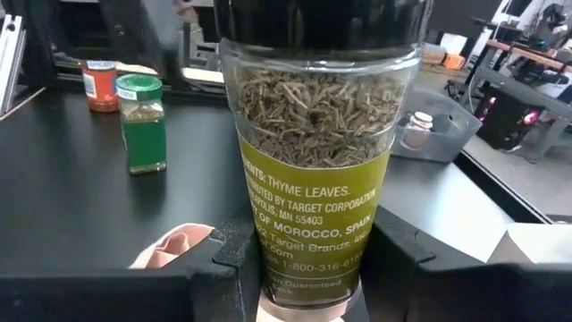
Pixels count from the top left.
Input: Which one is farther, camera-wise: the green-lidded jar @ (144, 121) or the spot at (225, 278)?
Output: green-lidded jar @ (144, 121)
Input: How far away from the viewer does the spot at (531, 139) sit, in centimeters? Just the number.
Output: 275.1
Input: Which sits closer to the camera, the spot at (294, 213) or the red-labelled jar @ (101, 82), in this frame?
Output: spot at (294, 213)
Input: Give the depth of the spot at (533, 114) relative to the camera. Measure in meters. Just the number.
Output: 2.596
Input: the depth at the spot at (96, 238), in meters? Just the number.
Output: 0.264
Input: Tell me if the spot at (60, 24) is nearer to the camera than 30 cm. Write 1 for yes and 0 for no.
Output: 1
